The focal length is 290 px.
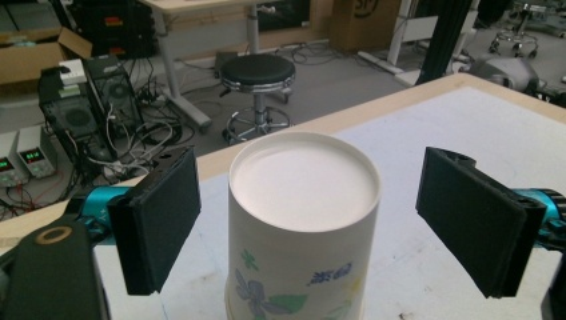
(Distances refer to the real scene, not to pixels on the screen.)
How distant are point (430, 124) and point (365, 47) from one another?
236.0 cm

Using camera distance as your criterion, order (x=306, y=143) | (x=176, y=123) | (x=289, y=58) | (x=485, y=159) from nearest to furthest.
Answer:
(x=306, y=143)
(x=485, y=159)
(x=176, y=123)
(x=289, y=58)

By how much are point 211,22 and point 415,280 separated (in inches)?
73.28

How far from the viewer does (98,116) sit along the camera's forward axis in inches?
49.59

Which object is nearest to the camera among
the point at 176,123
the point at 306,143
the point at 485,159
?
the point at 306,143

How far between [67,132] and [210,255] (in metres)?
1.23

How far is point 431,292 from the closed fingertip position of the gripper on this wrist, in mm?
224

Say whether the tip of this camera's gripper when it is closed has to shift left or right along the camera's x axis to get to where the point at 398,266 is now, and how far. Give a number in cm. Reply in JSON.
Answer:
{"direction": "right", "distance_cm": 10.2}

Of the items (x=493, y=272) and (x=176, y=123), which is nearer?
(x=493, y=272)

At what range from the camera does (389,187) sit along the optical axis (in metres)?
0.36

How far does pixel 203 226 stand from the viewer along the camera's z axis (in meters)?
0.31

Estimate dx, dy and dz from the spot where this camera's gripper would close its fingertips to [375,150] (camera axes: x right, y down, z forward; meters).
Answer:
(0.126, -0.022, 0.311)

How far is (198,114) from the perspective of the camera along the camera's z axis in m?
1.59

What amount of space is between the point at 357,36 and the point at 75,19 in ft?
7.26

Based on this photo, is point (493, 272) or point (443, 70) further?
point (443, 70)

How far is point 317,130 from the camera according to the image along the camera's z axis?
1.562 feet

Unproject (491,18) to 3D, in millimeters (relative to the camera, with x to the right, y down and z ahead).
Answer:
(2353, -1603, 3242)

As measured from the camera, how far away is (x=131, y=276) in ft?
0.23

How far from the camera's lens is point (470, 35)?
291.9 centimetres

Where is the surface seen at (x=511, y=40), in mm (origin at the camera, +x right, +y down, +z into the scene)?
(2178, -1137, 2738)

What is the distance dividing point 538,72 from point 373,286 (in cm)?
296.8

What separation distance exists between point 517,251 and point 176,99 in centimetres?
181.1

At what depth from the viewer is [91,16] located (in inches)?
84.07

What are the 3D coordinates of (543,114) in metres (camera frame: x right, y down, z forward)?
(0.490, -0.086, 0.541)

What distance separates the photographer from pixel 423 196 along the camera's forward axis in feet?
0.34

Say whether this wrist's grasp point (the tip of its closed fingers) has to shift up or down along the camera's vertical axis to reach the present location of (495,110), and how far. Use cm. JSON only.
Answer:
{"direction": "up", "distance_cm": 9.9}
